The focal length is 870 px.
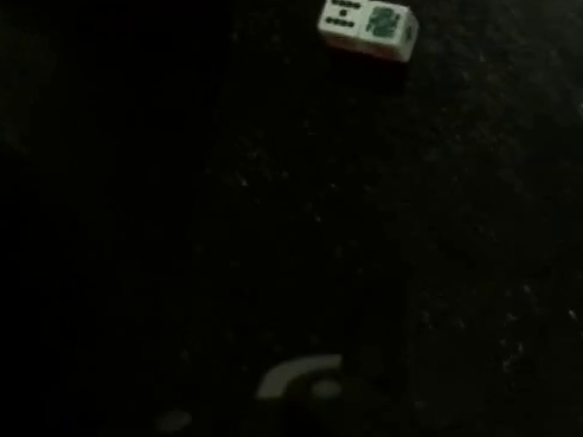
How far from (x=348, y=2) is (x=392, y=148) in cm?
5.6

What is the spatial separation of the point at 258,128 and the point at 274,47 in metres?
0.033

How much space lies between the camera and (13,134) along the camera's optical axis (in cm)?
38.0

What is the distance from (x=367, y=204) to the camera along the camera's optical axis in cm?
31.4

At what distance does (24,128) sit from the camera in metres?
0.378

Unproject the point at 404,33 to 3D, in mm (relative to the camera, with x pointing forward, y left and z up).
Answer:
(312, -41, 67)

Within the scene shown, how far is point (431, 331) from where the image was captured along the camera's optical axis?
11.59 inches

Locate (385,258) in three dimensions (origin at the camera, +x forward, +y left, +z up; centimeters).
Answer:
(30.7, -3.3, -1.4)

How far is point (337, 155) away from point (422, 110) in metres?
0.036

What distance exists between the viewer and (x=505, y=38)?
1.012ft

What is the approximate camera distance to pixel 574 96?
29.3 cm

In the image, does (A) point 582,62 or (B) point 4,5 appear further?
(B) point 4,5

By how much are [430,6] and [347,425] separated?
24.1 centimetres

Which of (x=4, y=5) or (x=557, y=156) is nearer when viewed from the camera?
(x=557, y=156)

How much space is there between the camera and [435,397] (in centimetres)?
28.9

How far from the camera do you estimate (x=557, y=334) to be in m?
0.277

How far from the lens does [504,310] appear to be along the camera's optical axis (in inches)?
11.27

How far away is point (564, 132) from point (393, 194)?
6.5cm

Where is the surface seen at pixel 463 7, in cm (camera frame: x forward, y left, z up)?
(31.7, -6.4, 7.9)
